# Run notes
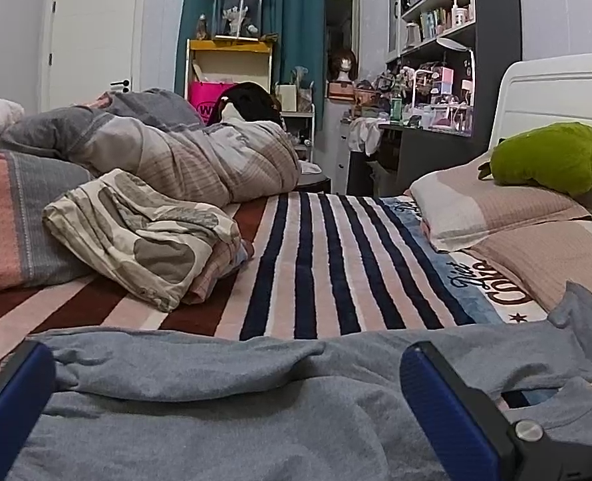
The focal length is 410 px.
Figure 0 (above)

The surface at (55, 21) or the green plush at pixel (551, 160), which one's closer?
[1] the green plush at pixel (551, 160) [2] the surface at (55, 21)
[1]
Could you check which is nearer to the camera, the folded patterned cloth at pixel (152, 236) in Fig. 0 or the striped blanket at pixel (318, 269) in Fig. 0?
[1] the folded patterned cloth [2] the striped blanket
[1]
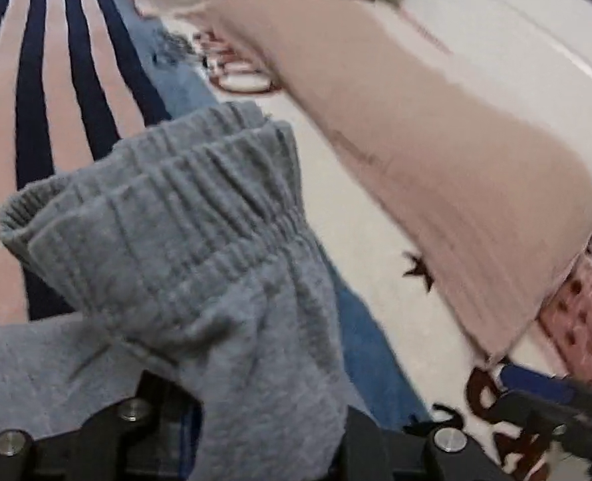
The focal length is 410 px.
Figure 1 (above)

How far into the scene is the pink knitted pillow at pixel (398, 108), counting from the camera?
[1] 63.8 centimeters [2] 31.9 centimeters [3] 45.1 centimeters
[3]
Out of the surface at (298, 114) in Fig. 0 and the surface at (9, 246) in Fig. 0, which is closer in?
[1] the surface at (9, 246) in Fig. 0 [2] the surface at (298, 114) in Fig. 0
[1]
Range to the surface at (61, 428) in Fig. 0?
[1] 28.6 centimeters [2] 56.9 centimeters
[1]
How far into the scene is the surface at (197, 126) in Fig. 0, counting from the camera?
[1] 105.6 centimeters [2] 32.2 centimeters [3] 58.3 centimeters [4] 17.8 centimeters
[1]
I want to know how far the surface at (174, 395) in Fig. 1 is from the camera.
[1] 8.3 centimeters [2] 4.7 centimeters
[1]
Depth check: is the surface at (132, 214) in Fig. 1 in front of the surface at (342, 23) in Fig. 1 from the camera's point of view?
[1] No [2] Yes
[2]
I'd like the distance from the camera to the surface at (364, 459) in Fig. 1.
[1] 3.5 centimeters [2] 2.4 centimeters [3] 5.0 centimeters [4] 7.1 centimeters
[4]
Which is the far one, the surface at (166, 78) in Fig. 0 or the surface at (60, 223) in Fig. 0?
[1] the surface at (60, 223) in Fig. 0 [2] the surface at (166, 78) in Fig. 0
[2]
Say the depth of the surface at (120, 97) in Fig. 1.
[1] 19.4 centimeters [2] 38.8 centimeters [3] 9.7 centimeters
[2]
